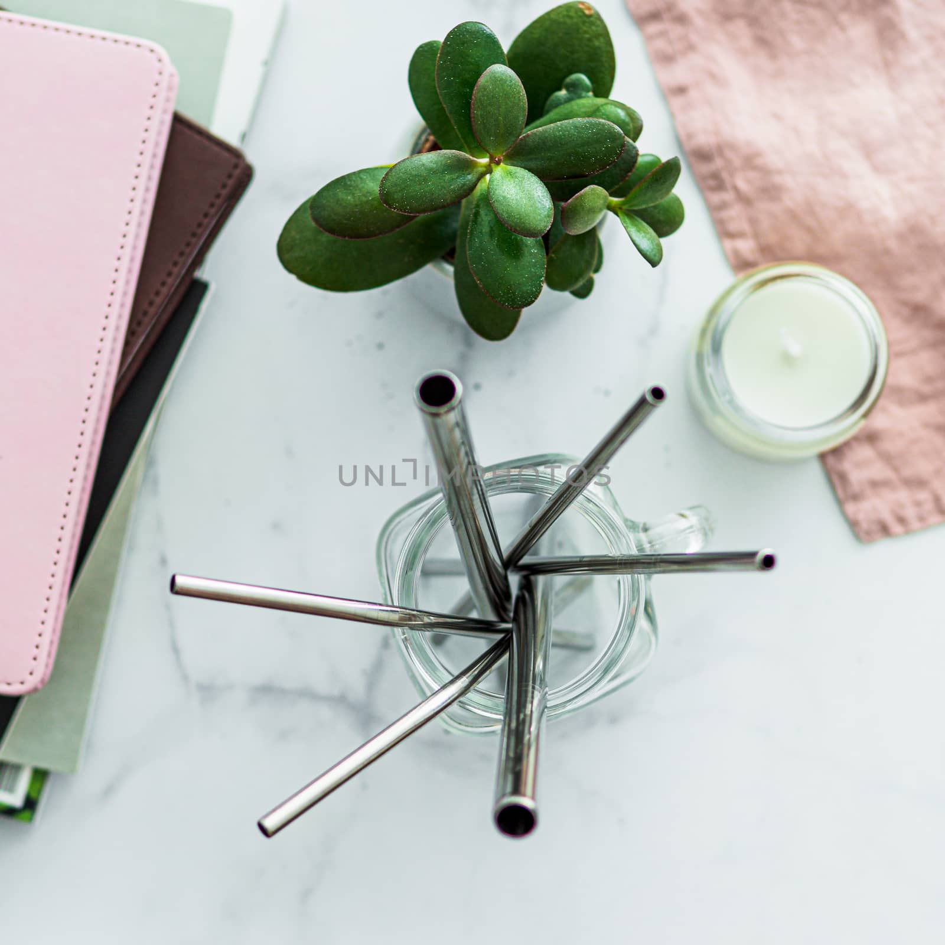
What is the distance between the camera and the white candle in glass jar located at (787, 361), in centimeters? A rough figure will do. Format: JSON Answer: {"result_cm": 52}
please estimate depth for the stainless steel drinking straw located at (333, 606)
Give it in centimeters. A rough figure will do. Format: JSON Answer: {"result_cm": 36}
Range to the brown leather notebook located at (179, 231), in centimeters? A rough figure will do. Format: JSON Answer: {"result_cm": 51}
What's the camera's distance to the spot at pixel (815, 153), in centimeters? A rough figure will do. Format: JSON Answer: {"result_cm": 53}
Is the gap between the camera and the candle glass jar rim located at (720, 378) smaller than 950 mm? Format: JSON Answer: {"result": true}
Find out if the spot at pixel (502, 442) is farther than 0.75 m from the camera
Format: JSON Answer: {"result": false}
